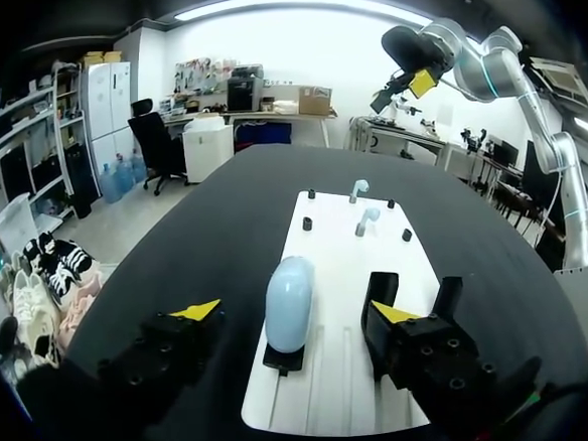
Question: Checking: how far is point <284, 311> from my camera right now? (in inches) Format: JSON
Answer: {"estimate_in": 3.7}

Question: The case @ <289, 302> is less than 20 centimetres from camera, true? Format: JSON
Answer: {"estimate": true}

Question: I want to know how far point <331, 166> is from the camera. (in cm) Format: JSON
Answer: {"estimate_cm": 47.0}

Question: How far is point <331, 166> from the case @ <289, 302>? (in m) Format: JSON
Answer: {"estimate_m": 0.418}

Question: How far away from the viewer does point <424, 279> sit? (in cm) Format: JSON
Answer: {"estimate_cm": 17.4}

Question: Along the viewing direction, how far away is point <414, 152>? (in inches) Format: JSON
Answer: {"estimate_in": 104.4}

